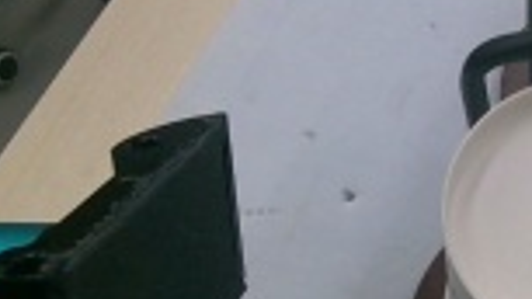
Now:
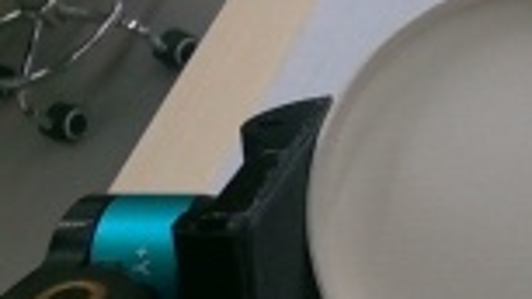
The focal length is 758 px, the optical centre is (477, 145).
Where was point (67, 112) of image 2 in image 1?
out of view
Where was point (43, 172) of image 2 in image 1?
out of view
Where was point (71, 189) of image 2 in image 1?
out of view
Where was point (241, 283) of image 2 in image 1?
on the gripper
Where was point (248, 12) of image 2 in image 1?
out of view
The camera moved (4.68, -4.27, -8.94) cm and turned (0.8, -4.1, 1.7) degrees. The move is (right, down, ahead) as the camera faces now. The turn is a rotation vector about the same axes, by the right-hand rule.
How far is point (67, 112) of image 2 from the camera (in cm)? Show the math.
Same point in image 1: out of view, so can't triangulate
Estimated depth ~ 122.7 cm
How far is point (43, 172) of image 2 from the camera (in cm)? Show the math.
Same point in image 1: out of view, so can't triangulate
Estimated depth ~ 124.3 cm
